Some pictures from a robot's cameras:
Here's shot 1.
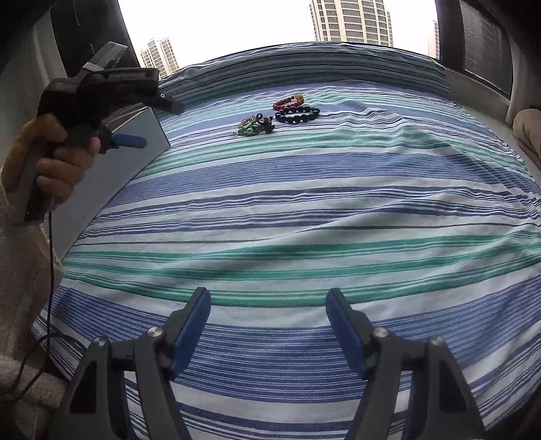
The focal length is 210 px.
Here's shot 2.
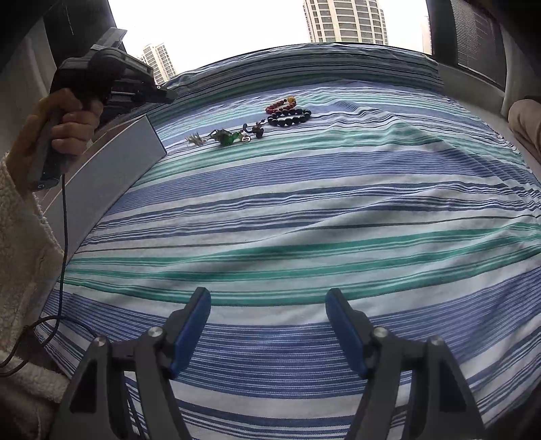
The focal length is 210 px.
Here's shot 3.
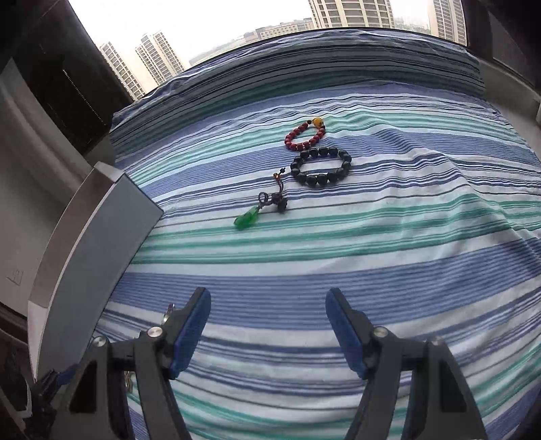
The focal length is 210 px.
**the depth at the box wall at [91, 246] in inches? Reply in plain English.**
Depth: 8.5 inches.

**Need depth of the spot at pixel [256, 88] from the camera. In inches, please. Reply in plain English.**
Looks like 15.9 inches.

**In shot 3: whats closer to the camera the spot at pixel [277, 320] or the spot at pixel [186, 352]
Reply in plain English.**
The spot at pixel [186, 352].

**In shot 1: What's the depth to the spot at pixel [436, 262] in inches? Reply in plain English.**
5.0 inches from the camera.

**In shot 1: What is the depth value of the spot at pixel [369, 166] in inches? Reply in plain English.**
Close to 8.2 inches.

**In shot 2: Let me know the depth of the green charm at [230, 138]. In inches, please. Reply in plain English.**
I'd say 12.5 inches.

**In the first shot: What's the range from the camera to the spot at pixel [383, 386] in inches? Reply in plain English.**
Approximately 1.7 inches.

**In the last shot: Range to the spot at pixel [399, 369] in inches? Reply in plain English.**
2.0 inches, roughly.

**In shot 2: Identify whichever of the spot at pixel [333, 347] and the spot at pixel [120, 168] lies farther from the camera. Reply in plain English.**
It's the spot at pixel [120, 168].

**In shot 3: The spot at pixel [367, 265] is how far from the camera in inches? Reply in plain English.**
Roughly 6.9 inches.

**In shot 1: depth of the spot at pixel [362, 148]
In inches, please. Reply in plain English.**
The depth is 9.2 inches.

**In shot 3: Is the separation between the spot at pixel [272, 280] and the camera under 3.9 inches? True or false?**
false

